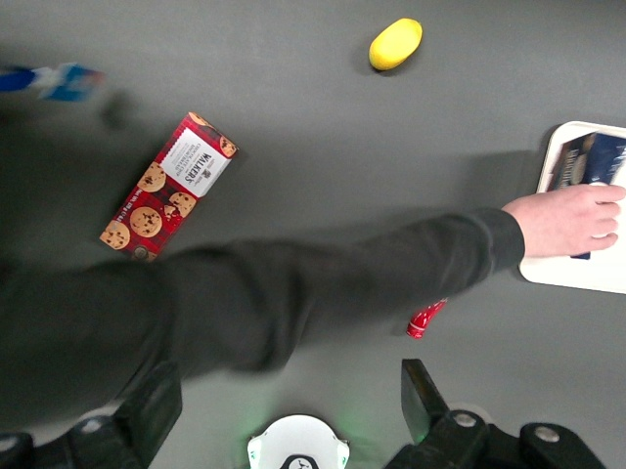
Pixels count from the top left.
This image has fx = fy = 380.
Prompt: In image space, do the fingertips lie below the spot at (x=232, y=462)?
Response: no

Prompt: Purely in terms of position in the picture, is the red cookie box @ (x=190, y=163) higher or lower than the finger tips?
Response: higher

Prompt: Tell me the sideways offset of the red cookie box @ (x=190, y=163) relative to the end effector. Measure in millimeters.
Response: 157 to the left

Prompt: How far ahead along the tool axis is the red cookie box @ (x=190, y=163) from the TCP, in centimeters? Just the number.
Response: 38

